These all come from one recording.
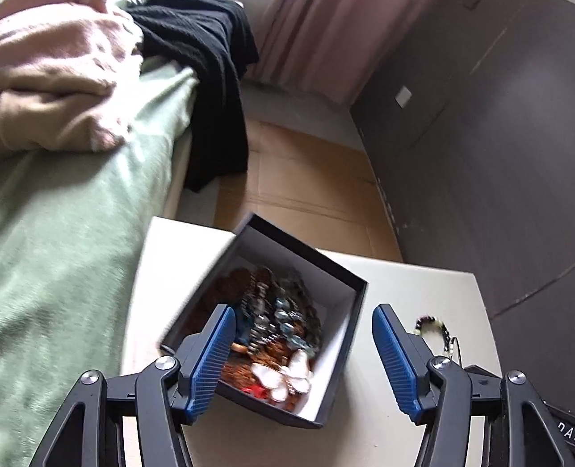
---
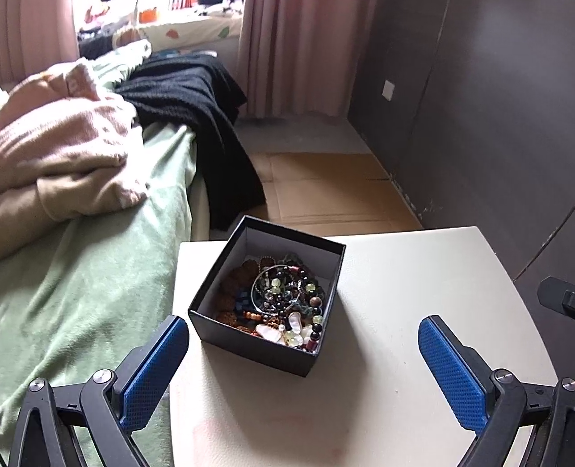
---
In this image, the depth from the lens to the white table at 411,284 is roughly 0.297 meters.
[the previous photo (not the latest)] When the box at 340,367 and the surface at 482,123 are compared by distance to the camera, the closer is the box at 340,367.
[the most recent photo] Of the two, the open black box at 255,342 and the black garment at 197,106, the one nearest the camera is the open black box.
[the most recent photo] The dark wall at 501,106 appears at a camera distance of 0.552 meters.
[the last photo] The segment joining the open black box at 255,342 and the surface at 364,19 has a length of 1.632 meters.
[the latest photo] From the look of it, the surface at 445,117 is 0.810 meters from the camera.
